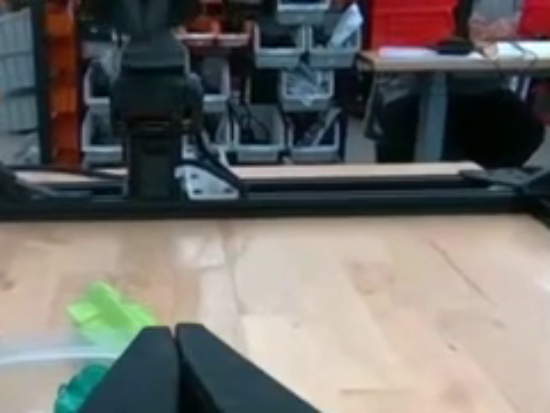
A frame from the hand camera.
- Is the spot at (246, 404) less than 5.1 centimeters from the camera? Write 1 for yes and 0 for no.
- 0
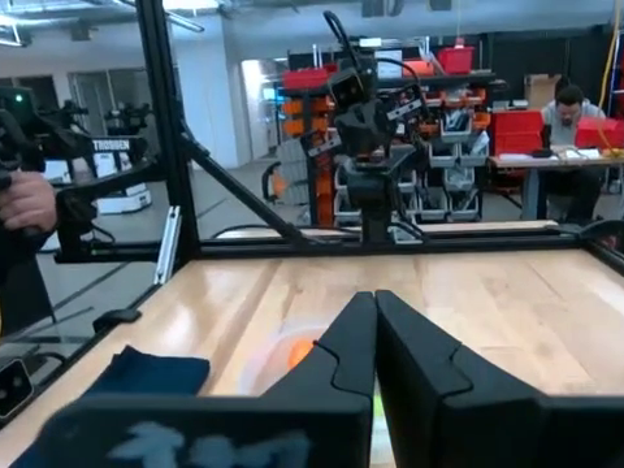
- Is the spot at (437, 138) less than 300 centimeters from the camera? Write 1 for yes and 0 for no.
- 1
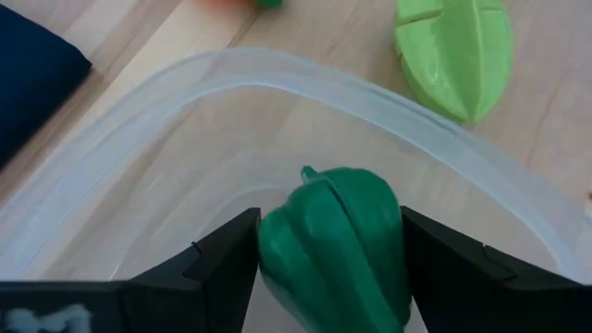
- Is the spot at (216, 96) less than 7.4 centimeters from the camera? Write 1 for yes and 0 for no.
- 0
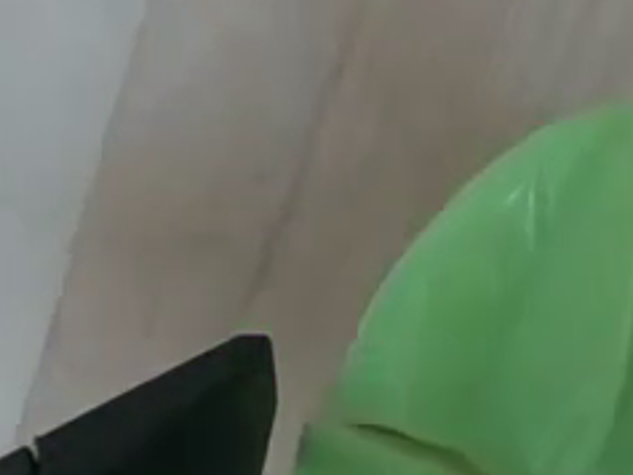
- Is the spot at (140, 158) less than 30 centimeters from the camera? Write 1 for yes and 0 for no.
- 1
